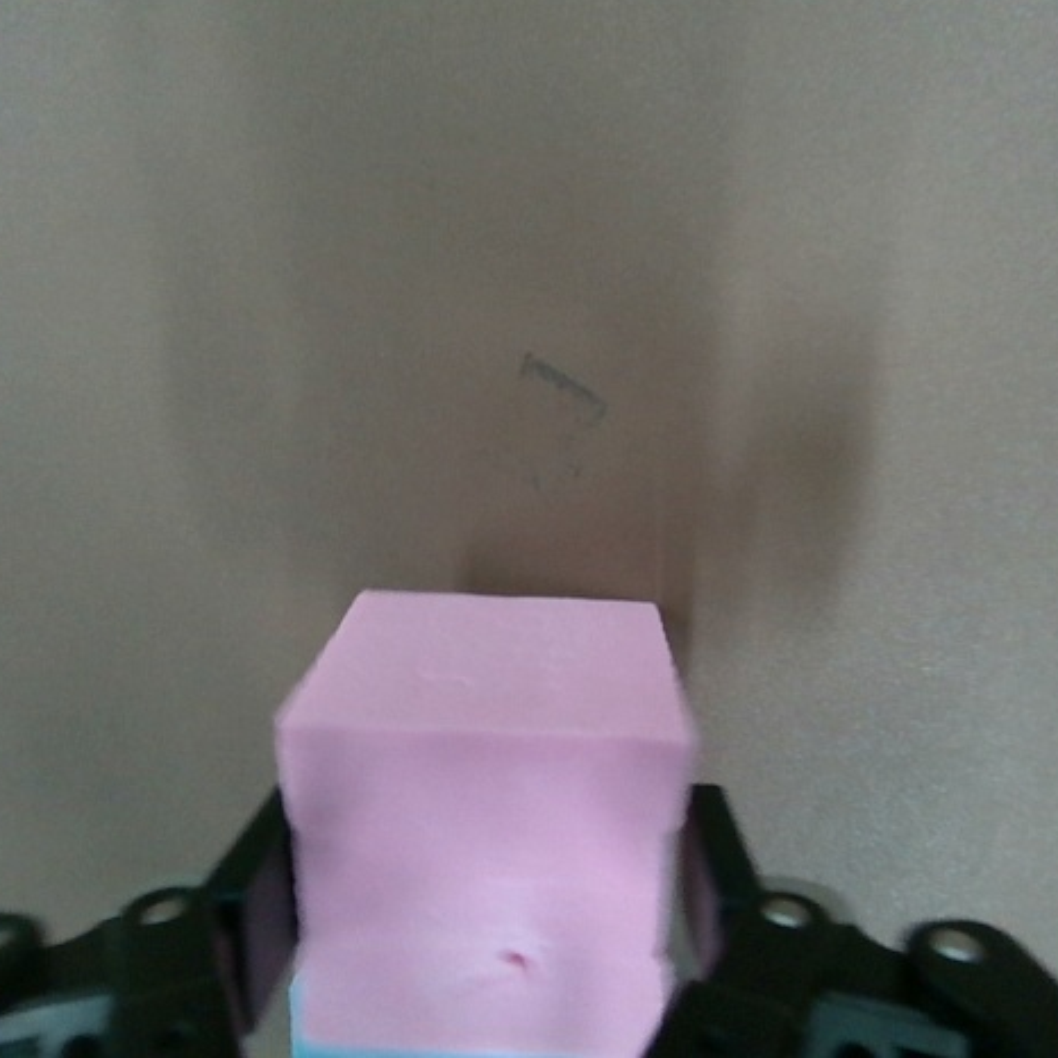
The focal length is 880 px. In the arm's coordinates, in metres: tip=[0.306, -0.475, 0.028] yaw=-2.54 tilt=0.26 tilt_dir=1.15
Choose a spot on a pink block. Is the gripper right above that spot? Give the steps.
Pink block: pixel (486, 832)
Where the gripper would land: (499, 855)
Error right in the picture ≈ 0.007 m
Error up in the picture ≈ 0.023 m
Picture right, in the arm's axes = (cos(yaw), sin(yaw)) = (cos(-2.54), sin(-2.54)) = (-0.824, -0.566)
Picture up, in the arm's axes = (-sin(yaw), cos(yaw)) = (0.566, -0.824)
Move = error right × picture right + error up × picture up = 0.007 × (-0.824, -0.566) + 0.023 × (0.566, -0.824) = (0.007, -0.023) m
New position = tip + move = (0.306, -0.475) + (0.007, -0.023) = (0.313, -0.498) m
Distance to move = √(0.007² + (-0.023)²) = 0.024 m
Lined up (within 0.02 m)? 0.024 ≥ 0.02, so no
